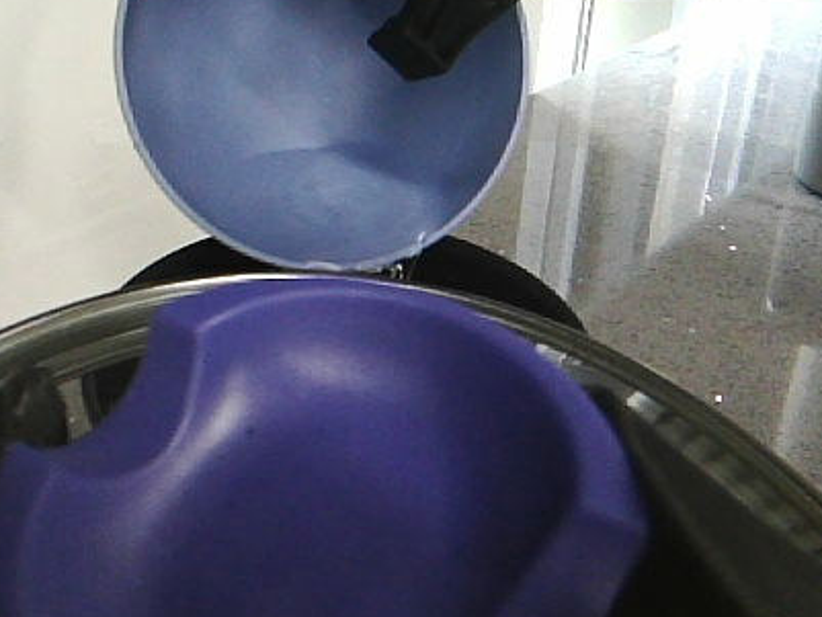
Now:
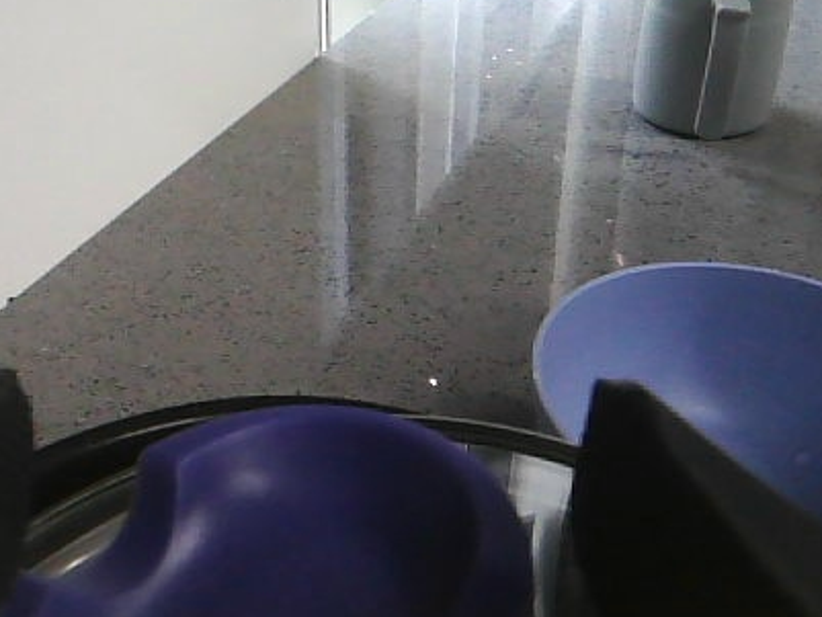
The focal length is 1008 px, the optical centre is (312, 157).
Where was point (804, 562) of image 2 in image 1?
on the gripper
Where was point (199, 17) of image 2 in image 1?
hidden
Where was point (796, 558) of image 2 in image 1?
on the gripper
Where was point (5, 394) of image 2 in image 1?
on the gripper
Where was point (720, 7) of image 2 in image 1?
out of view
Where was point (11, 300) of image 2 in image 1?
hidden
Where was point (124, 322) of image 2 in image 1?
hidden
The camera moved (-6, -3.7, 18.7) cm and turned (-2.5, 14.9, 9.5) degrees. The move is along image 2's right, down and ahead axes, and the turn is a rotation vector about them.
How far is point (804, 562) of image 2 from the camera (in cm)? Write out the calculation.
Same point in image 1: it moves with the camera, so can't triangulate
Depth ~ 7.8 cm
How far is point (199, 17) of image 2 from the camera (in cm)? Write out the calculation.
Same point in image 1: hidden, so can't triangulate
Depth ~ 58.7 cm
